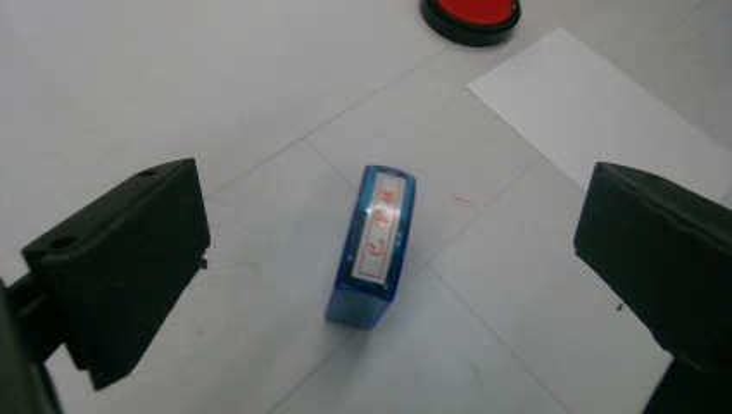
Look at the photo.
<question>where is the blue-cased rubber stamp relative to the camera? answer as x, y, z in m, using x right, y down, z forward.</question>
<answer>(0.002, 0.016, 0.117)</answer>
